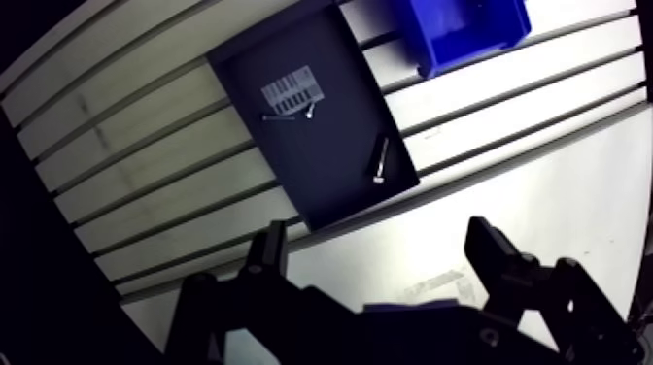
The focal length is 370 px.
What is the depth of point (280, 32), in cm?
32.7
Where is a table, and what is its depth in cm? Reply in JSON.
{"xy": [504, 126], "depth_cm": 37.1}
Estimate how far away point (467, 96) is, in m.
0.358
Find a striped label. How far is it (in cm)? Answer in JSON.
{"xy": [291, 90], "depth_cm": 35.0}
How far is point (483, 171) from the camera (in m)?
0.394
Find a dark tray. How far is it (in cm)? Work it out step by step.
Pixel: (330, 194)
Endpoints: (257, 145), (377, 83)
Apparent span = √((377 - 257)² + (145 - 83)²) = 135 px
Actual span ≈ 13.0 cm
Depth = focal length · actual span / apparent span = 370 · 13.0 / 135 = 35.6 cm
